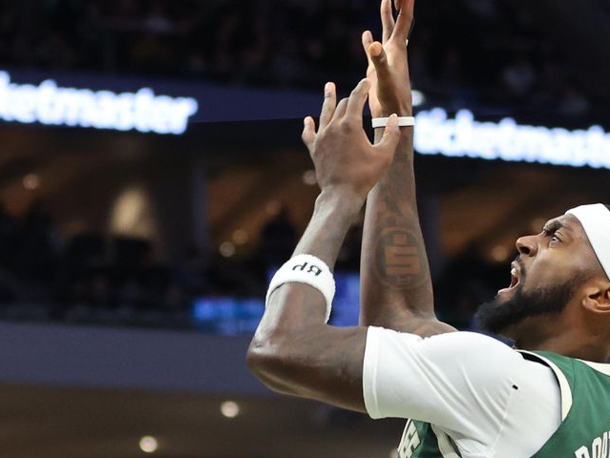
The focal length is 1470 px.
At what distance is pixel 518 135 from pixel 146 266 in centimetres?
541

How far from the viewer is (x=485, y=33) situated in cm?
1892

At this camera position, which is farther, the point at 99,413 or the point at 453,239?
the point at 453,239

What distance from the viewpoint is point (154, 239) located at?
1897 centimetres

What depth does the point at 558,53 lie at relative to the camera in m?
19.3

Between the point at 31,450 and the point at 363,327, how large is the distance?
678 inches

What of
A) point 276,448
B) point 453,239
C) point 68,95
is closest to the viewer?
point 68,95

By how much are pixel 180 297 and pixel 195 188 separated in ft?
15.5

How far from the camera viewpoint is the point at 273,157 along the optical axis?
19430mm

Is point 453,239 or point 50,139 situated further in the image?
point 453,239

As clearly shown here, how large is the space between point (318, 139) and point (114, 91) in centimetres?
1359

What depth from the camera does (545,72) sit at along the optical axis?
18739 millimetres

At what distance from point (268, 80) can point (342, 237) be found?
14.2 m

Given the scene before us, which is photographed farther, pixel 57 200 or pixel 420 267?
pixel 57 200

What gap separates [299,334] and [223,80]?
14.3 meters

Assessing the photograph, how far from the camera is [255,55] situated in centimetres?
1717

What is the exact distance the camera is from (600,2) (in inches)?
802

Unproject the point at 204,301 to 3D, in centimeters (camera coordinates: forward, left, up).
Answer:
(1466, 100, -73)

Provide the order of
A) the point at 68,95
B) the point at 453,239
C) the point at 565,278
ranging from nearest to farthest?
the point at 565,278, the point at 68,95, the point at 453,239

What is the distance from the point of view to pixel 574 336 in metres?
2.87

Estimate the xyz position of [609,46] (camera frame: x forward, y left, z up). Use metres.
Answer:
(20.33, -4.21, 2.53)

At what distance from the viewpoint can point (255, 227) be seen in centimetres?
2097

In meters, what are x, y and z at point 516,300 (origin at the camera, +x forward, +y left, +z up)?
(2.87, -0.41, -0.14)
